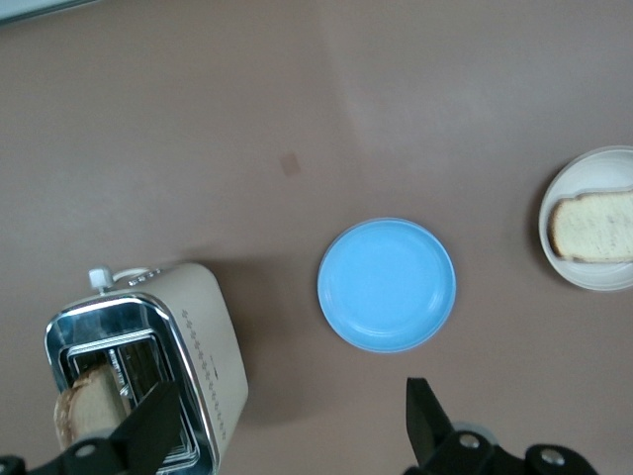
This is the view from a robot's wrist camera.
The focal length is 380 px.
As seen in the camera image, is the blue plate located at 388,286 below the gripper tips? No.
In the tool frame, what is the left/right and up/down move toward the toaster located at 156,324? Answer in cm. Left: 16.3 cm, down: 4.6 cm.
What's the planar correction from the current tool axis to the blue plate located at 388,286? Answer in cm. Right: 11.1 cm, down: 4.0 cm.
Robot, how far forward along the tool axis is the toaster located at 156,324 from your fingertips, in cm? 23.7 cm.
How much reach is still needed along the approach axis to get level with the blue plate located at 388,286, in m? 0.403 m.
